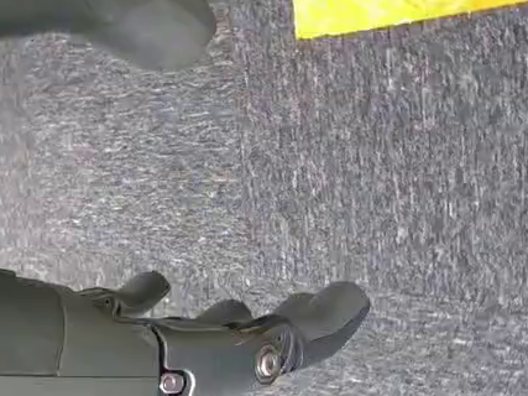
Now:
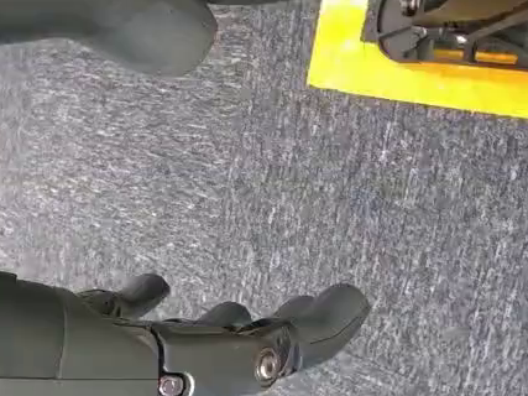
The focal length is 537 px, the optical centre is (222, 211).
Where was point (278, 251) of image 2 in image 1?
[310, 213]
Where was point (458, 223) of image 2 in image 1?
[485, 128]
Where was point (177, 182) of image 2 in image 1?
[193, 175]
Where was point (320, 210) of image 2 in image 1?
[342, 159]
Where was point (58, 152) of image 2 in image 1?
[71, 182]
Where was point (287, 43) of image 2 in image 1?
[267, 5]
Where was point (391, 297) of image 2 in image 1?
[436, 224]
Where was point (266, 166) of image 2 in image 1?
[276, 132]
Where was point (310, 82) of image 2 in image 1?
[300, 35]
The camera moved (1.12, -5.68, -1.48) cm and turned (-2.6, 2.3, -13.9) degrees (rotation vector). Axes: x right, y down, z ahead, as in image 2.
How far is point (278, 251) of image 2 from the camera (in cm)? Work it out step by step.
Same point in image 1: (310, 213)
Lens distortion: small
With the camera's turn undone = (310, 213) rotated by (2.6, -2.3, 13.9) degrees = (288, 207)
Parallax in y = 207 - 251 = -44 px
Pixels from centre = 207 - 211 = -4 px
Depth = (focal length × move down - pixels from centre × move ahead) / parallax = (537 × (-5.68) - (-4) × (-1.48)) / (-44) = (-3050.16 - 5.92) / (-44) = -3056.08 / (-44) = 69.5 cm
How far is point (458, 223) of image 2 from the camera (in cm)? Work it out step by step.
Same point in image 1: (485, 128)
Lens distortion: small
With the camera's turn undone = (485, 128) rotated by (2.6, -2.3, 13.9) degrees = (475, 167)
Parallax in y = 167 - 223 = -56 px
Pixels from centre = 167 - 211 = -44 px
Depth = (focal length × move down - pixels from centre × move ahead) / parallax = (537 × (-5.68) - (-44) × (-1.48)) / (-56) = (-3050.16 - 65.12) / (-56) = -3115.28 / (-56) = 55.6 cm
